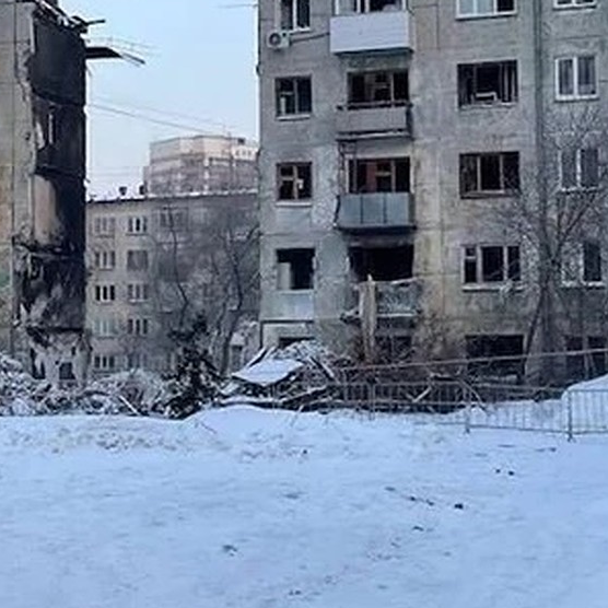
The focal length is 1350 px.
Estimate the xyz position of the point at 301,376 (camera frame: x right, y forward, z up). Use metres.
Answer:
(-0.06, 29.27, -1.57)

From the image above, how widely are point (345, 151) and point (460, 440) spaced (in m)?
21.9

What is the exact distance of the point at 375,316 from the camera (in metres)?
40.3

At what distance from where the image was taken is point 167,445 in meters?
19.6

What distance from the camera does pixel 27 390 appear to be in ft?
98.7

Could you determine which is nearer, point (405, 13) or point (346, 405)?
point (346, 405)

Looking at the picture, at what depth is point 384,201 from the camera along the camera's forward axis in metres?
41.4

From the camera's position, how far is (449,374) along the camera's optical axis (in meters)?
31.0

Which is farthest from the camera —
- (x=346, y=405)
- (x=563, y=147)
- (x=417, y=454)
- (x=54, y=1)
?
(x=54, y=1)

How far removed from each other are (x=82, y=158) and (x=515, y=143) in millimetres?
16756

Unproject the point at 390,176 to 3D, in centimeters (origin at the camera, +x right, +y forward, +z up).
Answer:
(271, 4246, 399)

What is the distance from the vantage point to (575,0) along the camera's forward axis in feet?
134

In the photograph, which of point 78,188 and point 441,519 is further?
point 78,188

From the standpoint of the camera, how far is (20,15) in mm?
44391

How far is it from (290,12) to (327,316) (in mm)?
9838

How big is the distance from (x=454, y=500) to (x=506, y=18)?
96.3ft

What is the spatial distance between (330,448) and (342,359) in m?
13.8

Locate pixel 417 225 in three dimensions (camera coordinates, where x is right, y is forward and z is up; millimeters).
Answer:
(3464, 41685, 2403)

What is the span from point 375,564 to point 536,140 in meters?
31.7

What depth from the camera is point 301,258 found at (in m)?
43.2

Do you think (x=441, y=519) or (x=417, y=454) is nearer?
(x=441, y=519)

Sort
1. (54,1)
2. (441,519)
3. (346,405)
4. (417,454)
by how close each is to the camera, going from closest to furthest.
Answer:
1. (441,519)
2. (417,454)
3. (346,405)
4. (54,1)

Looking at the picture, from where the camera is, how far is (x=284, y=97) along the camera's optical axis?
1708 inches
